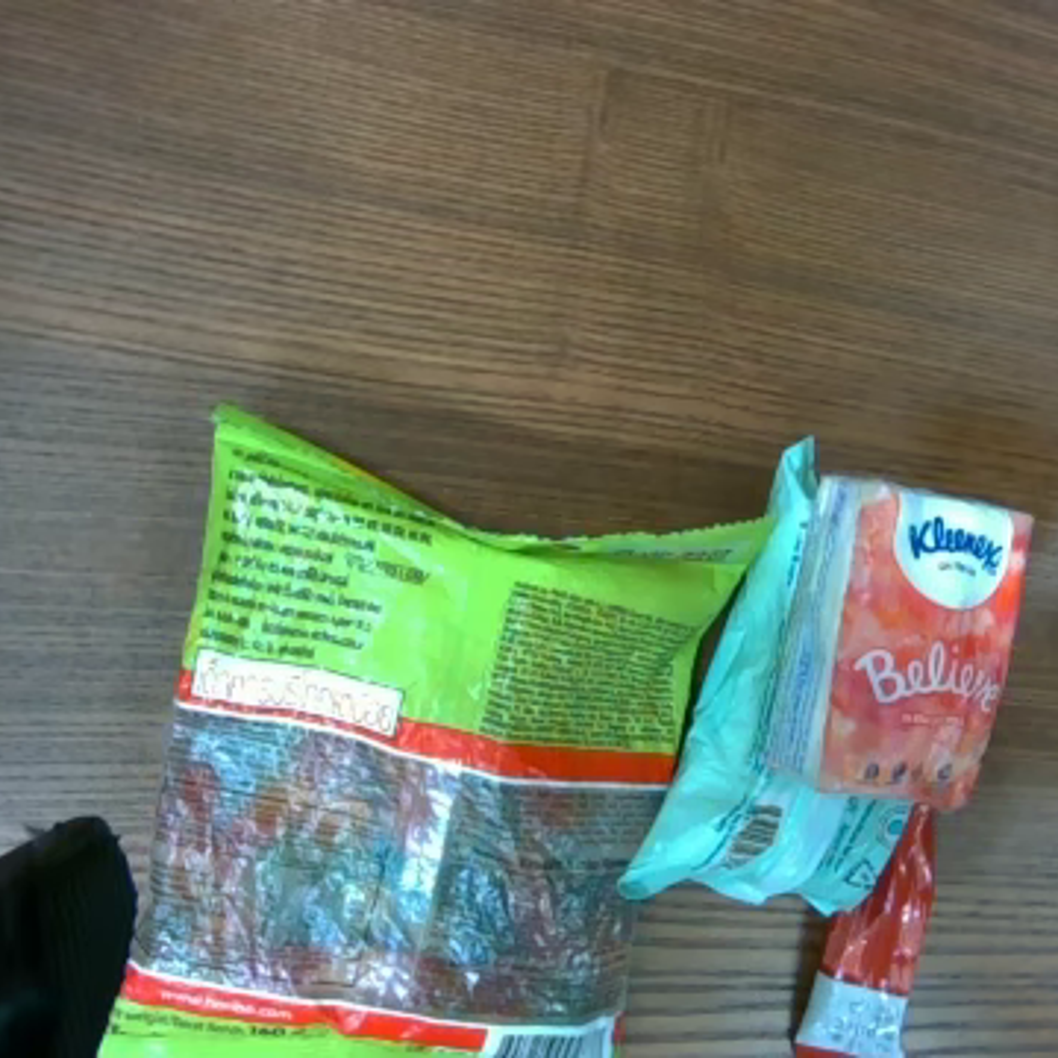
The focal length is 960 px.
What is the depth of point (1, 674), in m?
0.23
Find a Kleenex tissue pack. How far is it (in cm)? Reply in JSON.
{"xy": [918, 648], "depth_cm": 21.8}
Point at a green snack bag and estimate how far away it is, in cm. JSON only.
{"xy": [407, 794], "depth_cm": 23.3}
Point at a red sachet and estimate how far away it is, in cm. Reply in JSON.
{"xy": [874, 965], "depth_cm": 28.4}
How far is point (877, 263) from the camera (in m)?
0.29
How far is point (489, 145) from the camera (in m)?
0.26
